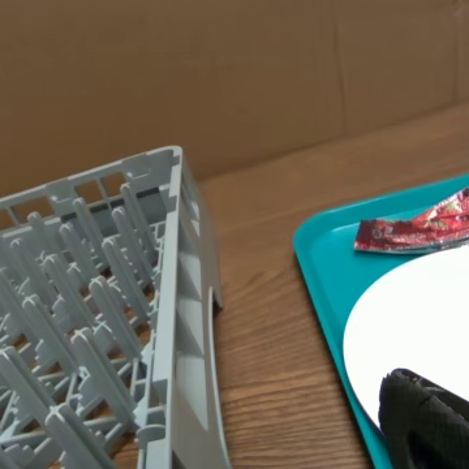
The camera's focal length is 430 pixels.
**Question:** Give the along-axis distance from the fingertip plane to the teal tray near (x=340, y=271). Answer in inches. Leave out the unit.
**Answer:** 9.3

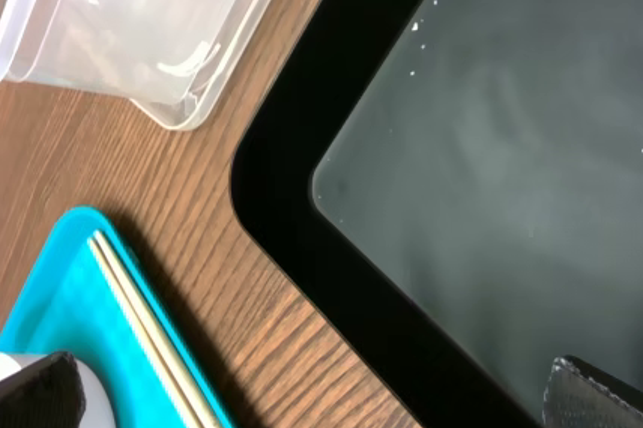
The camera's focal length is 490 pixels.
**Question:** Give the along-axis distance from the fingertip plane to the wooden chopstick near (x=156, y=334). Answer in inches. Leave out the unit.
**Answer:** 5.4

